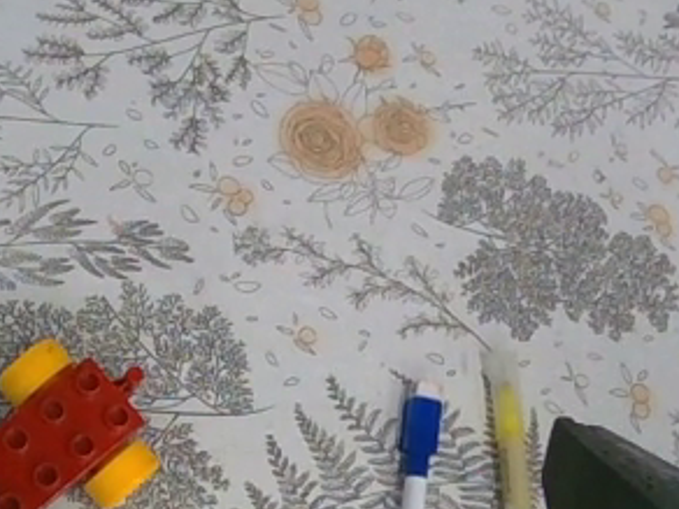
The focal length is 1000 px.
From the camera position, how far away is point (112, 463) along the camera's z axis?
1.123 feet

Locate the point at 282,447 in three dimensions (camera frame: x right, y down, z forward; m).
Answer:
(-0.023, 0.077, 0.394)

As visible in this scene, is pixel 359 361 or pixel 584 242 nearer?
pixel 359 361

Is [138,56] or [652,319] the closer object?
[138,56]

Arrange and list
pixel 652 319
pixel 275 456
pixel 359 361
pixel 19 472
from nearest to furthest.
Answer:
pixel 19 472 < pixel 275 456 < pixel 359 361 < pixel 652 319

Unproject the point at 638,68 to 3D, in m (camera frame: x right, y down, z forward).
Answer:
(0.155, -0.097, 0.541)

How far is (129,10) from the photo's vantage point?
440 mm

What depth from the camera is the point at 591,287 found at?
18.83 inches

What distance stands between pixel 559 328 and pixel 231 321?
155 mm

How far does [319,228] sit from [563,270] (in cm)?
12.2

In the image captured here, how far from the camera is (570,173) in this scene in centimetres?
49.8

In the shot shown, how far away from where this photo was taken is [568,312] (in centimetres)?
46.8

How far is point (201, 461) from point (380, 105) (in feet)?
0.618

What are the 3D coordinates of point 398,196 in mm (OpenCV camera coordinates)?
(26, -26, 457)

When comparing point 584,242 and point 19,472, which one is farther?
point 584,242

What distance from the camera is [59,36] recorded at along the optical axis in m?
0.423

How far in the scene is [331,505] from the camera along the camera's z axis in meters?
0.392

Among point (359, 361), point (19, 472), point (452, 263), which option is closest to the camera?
point (19, 472)

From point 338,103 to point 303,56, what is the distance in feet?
0.088

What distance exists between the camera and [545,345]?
0.457 metres

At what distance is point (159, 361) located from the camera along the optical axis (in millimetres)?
388

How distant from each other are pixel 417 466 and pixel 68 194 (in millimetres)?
178
